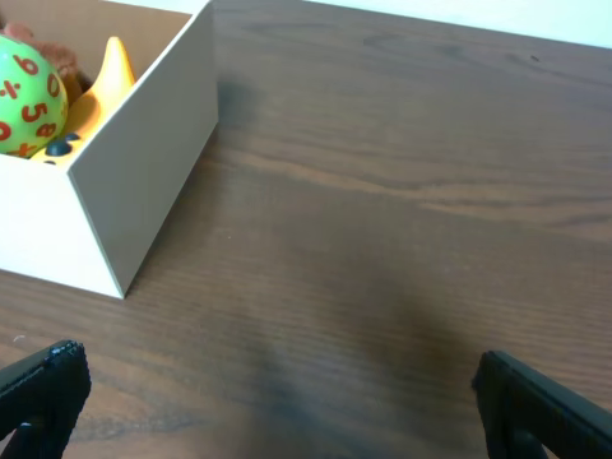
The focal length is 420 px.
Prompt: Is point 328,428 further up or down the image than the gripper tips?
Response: Point 328,428 is further down in the image.

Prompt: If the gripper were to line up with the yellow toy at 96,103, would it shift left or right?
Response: Left.

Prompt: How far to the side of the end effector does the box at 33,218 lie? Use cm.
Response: Something like 11.7 cm left.

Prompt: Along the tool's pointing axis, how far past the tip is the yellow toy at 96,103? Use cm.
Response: 19.9 cm.

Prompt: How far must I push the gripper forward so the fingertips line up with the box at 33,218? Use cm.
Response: Roughly 10.7 cm ahead of the tips.

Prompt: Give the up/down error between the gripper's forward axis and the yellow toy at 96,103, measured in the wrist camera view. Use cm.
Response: 3.4 cm up.

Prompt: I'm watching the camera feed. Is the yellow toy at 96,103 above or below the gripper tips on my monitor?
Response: The yellow toy at 96,103 appears above the gripper tips in the image.

